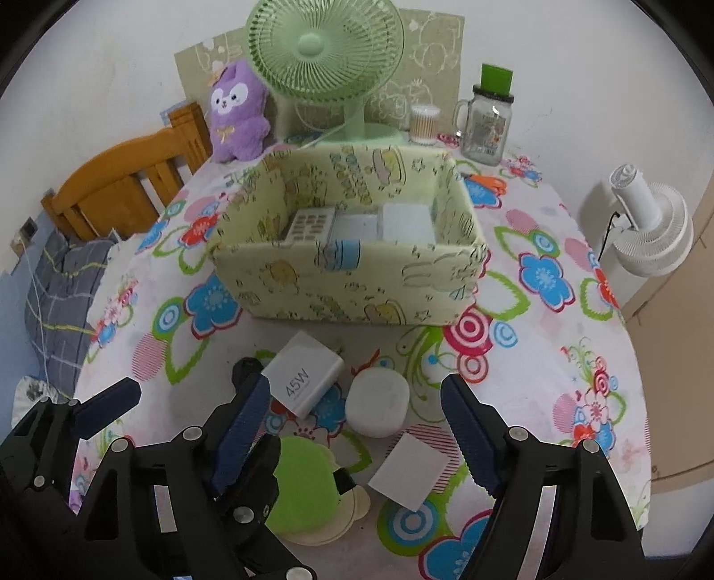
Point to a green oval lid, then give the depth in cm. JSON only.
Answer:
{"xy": [304, 482], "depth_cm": 16.0}

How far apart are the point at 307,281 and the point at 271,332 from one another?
0.279 feet

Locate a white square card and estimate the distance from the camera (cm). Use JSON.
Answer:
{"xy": [411, 469], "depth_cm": 15.7}

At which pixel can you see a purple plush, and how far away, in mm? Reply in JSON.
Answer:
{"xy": [237, 112], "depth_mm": 383}

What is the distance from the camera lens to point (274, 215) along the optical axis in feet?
0.904

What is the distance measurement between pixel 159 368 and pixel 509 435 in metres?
0.302

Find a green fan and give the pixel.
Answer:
(326, 45)

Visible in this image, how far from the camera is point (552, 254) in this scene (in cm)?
28.2

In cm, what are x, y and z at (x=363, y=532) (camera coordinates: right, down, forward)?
(0.6, 16.6, 15.0)

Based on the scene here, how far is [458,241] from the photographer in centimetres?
20.0

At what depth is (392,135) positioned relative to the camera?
1.406ft

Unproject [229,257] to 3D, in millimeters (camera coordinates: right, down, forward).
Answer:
(-85, -33, 170)

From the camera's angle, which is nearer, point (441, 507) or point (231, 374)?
point (441, 507)

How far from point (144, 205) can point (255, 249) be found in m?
0.806

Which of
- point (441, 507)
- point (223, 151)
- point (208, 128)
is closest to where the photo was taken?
point (441, 507)

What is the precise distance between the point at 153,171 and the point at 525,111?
0.935m

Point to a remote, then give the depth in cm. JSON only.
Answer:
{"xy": [310, 223], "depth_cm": 28.6}

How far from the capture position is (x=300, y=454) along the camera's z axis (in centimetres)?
17.2

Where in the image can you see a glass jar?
(487,121)

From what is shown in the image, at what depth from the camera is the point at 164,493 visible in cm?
15.9

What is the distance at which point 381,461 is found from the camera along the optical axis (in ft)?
0.595

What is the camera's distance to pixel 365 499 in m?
0.158

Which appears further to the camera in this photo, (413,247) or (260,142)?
(260,142)
